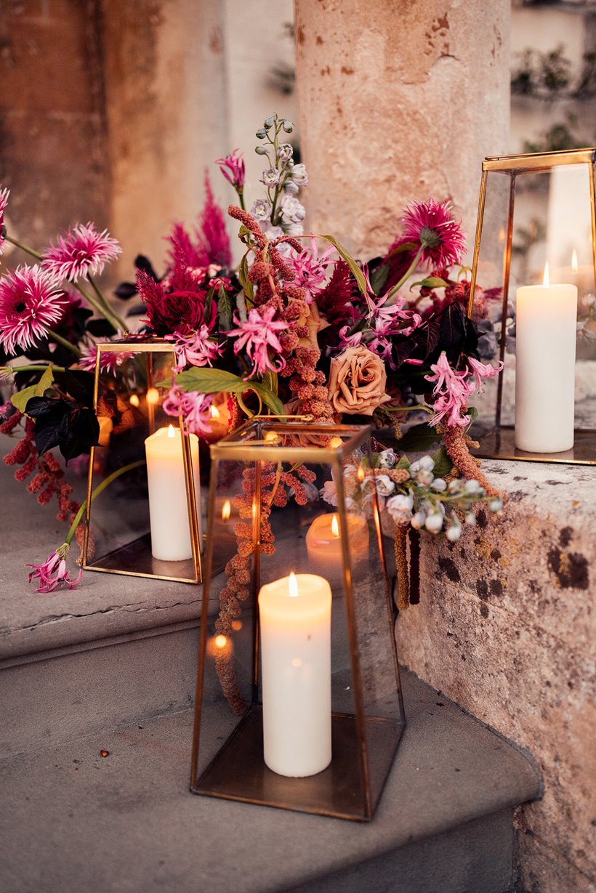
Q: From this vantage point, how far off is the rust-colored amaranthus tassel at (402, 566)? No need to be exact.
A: Around 37in.
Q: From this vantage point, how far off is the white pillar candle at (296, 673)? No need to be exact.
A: Around 32in.
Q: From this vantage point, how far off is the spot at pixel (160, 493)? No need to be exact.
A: Around 38in.
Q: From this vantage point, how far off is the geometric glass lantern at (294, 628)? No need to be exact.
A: Around 32in.
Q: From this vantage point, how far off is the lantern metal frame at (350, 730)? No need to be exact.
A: Around 35in.
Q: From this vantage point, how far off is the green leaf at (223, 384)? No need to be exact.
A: Around 33in.
